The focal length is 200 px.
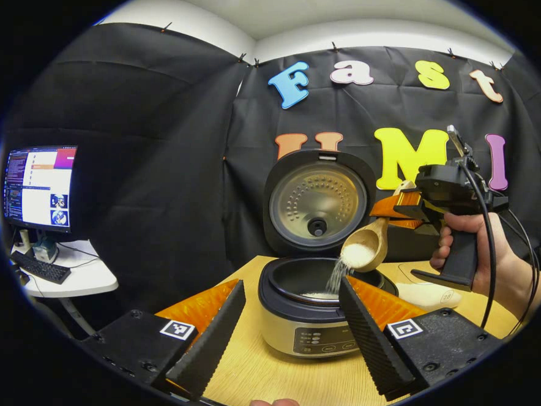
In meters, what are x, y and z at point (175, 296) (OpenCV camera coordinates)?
(-0.472, 0.502, 0.747)

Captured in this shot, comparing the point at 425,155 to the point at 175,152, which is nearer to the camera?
the point at 425,155

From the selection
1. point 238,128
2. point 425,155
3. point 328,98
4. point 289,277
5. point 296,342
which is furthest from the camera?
point 238,128

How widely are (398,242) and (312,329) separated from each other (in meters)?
0.650

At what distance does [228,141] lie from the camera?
3.047ft

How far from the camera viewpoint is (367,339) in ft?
0.213

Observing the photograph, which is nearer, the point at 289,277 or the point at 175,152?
the point at 289,277

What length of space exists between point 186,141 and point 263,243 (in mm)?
642

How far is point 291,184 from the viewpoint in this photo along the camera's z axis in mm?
334

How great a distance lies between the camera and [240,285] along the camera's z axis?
13.9 centimetres

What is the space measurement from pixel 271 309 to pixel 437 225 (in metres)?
0.246

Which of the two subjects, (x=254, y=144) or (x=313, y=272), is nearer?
(x=313, y=272)

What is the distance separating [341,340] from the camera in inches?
6.72

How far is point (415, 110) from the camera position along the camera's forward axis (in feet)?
1.796

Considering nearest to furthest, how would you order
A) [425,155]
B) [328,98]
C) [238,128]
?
[425,155]
[328,98]
[238,128]

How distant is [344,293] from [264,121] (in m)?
0.945

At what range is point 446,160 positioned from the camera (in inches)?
19.64

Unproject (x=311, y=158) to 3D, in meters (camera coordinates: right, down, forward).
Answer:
(0.066, -0.081, 0.300)

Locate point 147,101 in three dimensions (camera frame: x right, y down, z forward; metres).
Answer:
(-0.565, -0.491, 0.614)

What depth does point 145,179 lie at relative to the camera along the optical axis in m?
0.688

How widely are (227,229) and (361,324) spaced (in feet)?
2.900

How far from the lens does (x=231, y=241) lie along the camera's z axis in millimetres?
919

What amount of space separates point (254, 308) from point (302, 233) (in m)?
0.235
